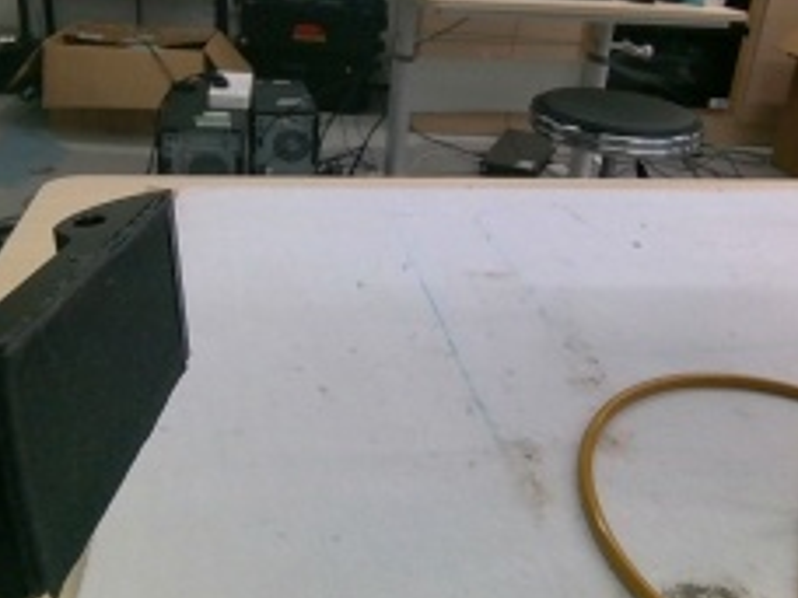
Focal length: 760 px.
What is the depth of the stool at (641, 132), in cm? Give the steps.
Actual size ≈ 29.0 cm
Opposite edges: (537, 132), (701, 132)
Size in pixels = 701 − 537 = 164 px
Depth = focal length × actual size / size in pixels = 760 × 29.0 / 164 = 134.4 cm
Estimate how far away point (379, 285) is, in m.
0.385
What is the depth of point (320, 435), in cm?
27.4
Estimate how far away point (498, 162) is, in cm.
248.3
